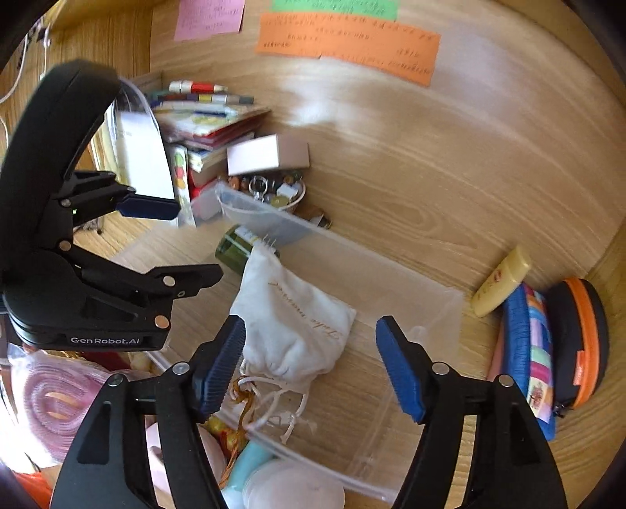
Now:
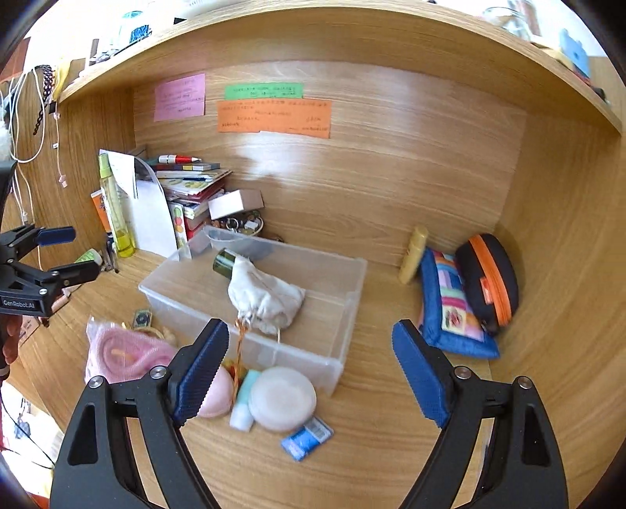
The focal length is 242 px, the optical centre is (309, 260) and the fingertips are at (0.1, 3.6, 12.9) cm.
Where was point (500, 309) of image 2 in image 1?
[583, 393]
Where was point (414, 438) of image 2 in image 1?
out of view
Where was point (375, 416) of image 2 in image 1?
out of view
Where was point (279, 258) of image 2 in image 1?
[322, 251]
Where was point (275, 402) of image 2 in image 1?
[283, 505]
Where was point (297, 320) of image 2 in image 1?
[335, 359]
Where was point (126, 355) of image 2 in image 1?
[67, 401]
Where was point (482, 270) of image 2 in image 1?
[583, 340]
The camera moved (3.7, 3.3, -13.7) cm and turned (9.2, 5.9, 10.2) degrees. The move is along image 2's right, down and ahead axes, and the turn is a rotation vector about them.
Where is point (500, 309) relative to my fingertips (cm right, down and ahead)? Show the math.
Same point in image 1: (583, 393)
Lens distortion: too large to triangulate
Depth: about 22.8 cm
Right of the camera: about 24.0 cm
Down from the camera: about 6.1 cm
From the fingertips = (right, down, depth) - fingertips = (24.0, 6.1, 22.8) - (0.1, 3.6, 12.9) = (23.9, 2.5, 9.9) cm
Between the fingers? no
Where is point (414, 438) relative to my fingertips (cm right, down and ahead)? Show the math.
Same point in image 1: out of view, so can't triangulate
Depth: about 19.1 cm
Right of the camera: about 11.4 cm
Down from the camera: about 19.3 cm
From the fingertips = (right, down, depth) - fingertips = (11.4, 19.3, 19.1) - (0.1, 3.6, 12.9) = (11.3, 15.7, 6.2) cm
Between the fingers? no
